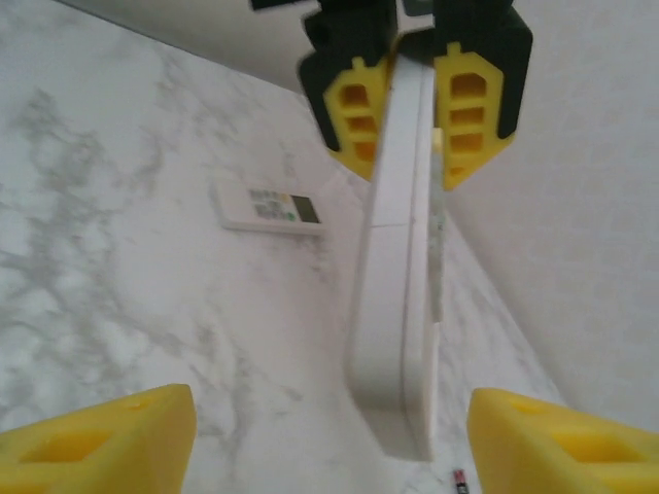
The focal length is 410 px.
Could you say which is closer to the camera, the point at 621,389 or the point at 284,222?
the point at 284,222

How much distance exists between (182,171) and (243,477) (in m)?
0.275

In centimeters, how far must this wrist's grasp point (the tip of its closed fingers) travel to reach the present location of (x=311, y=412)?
24.3

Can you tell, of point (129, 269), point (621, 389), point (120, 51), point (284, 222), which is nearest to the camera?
point (129, 269)

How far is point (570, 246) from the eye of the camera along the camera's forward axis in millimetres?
576

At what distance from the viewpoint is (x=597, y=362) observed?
1.764 feet

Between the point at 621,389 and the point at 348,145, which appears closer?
the point at 348,145

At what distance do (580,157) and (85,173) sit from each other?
615 millimetres

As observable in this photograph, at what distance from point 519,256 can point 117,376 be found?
580 millimetres

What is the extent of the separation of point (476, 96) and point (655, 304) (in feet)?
1.741

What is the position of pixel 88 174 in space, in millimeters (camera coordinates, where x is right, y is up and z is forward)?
(-197, 62, 329)

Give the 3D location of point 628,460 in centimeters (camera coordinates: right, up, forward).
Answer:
(4.7, -3.3, 6.4)

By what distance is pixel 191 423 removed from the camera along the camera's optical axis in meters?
0.092

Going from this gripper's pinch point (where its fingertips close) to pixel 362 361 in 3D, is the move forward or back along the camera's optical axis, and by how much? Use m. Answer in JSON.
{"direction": "back", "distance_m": 0.021}

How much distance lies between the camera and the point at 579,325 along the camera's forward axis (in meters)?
0.559

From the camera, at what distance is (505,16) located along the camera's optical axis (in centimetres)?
10.3

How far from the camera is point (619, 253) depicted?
20.86 inches

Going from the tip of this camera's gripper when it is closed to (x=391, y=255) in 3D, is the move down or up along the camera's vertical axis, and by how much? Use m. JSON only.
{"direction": "up", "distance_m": 0.035}

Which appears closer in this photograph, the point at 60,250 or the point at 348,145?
the point at 348,145

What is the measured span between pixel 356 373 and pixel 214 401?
238 mm

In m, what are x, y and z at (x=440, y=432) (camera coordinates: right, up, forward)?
(0.106, -0.174, 0.384)

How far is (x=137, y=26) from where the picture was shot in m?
0.529

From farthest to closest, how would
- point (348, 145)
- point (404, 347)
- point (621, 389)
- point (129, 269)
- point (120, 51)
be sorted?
point (621, 389) > point (120, 51) > point (129, 269) > point (348, 145) > point (404, 347)

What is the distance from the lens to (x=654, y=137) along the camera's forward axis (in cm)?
51.1

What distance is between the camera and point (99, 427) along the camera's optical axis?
7.0 cm

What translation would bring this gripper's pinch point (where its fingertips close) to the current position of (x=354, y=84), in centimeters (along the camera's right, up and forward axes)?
(0.8, 9.0, 3.8)

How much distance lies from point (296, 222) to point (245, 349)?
15.4 cm
